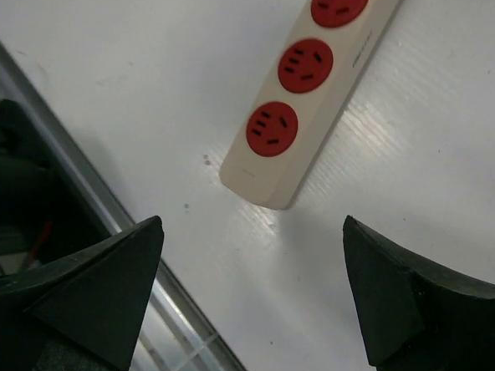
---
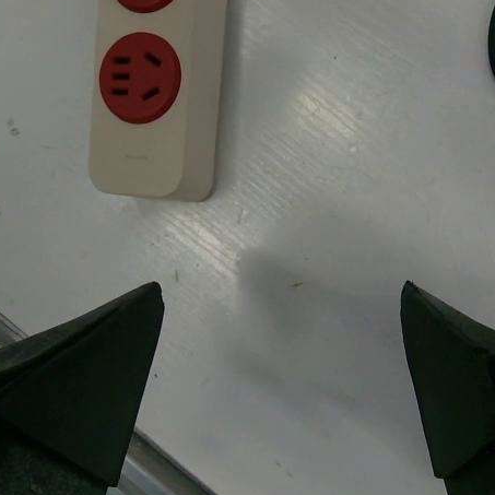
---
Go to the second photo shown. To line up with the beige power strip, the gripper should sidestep left.
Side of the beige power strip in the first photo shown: right.
